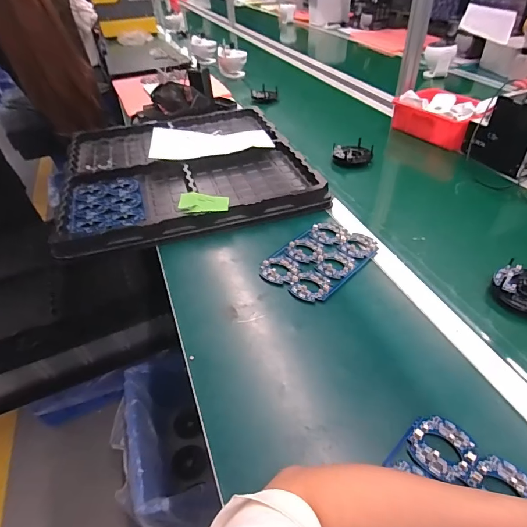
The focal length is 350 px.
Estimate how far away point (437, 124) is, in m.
0.900
